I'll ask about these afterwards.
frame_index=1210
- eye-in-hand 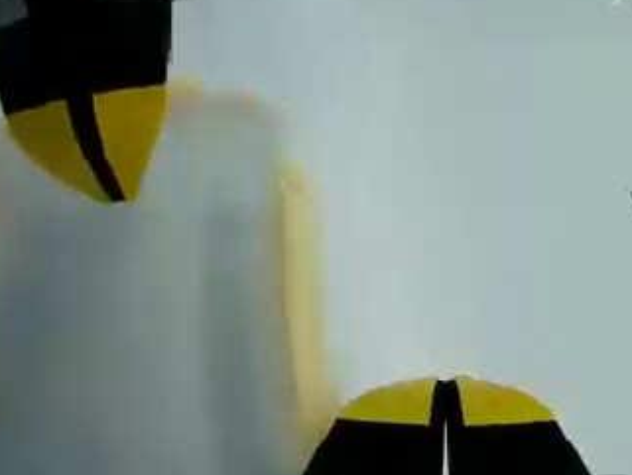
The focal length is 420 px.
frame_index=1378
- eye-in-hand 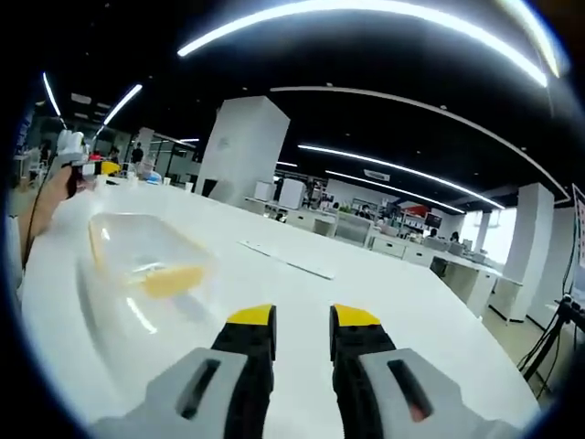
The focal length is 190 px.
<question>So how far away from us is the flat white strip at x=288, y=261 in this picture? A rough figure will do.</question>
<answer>The photo places the flat white strip at x=288, y=261 at a depth of 50cm.</answer>
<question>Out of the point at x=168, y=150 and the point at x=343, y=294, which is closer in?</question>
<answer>Of the point at x=343, y=294 and the point at x=168, y=150, the one nearer the lens is the point at x=343, y=294.</answer>
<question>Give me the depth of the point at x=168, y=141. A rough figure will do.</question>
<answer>The depth of the point at x=168, y=141 is 425cm.</answer>
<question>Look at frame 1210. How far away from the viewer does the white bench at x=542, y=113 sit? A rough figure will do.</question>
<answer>From where the picture was taken, the white bench at x=542, y=113 is about 30cm away.</answer>
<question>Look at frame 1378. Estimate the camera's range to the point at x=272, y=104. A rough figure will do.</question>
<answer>The photo places the point at x=272, y=104 at a depth of 313cm.</answer>
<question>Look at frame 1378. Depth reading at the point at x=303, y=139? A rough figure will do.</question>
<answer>The point at x=303, y=139 appears at a camera distance of 467cm.</answer>
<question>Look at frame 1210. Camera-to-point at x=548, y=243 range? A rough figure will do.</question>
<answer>Looking through the camera, the point at x=548, y=243 is about 23cm away.</answer>
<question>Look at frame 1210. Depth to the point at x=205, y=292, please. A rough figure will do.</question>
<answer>From where the picture was taken, the point at x=205, y=292 is about 19cm away.</answer>
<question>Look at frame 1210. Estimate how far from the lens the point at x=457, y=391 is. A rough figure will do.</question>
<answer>In camera coordinates, the point at x=457, y=391 has a depth of 10cm.</answer>
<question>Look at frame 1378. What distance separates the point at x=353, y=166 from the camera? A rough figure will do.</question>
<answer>The point at x=353, y=166 lies at roughly 470cm from the camera.</answer>
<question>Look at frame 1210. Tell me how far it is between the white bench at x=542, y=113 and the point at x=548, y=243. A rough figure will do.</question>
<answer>distance from the white bench at x=542, y=113 to the point at x=548, y=243 is roughly 14cm</answer>
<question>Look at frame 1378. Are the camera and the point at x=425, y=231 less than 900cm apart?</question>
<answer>Yes.</answer>
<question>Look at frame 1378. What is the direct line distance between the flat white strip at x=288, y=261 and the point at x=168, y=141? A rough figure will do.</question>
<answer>The point at x=168, y=141 lies at a distance from the flat white strip at x=288, y=261 of about 596cm.</answer>
